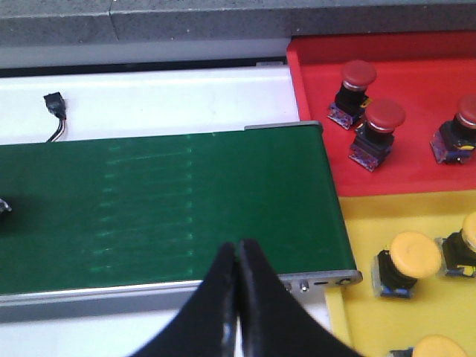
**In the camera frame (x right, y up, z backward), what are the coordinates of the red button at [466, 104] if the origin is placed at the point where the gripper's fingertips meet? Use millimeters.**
(226, 97, -250)

